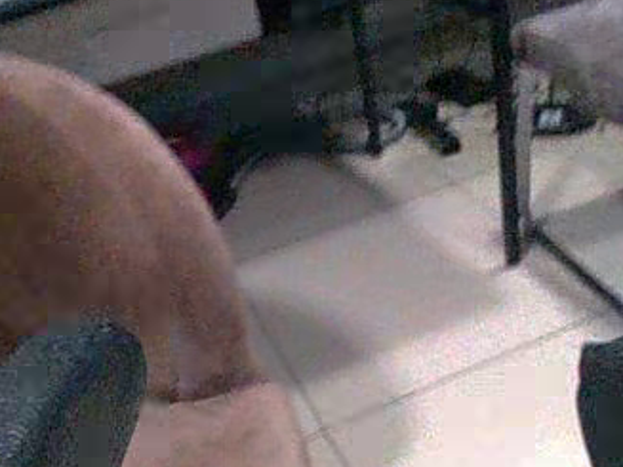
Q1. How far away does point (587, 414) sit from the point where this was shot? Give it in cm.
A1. 10.2 cm.

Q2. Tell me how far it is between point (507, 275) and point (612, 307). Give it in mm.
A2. 204 mm.

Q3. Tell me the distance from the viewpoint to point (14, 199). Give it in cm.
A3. 76.9 cm.

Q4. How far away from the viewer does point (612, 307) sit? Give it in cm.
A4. 132.1 cm.

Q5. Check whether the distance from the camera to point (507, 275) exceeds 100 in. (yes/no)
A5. No.

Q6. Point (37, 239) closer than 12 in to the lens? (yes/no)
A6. No.

